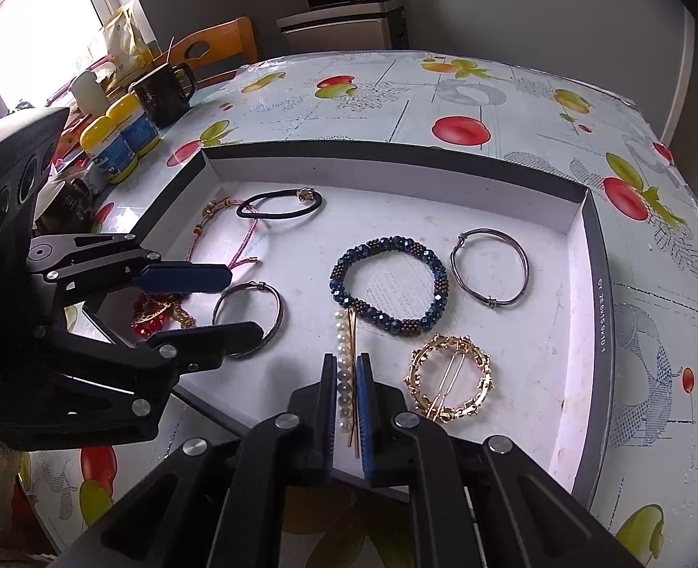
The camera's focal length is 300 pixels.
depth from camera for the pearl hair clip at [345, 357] Approximately 130mm.
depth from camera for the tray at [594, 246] Approximately 111mm.
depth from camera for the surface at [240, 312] Approximately 164mm.
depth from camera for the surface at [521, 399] Approximately 113mm.
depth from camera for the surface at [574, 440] Approximately 83mm.
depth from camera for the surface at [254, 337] Approximately 135mm.
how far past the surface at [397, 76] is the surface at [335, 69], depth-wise It's 51mm farther away.
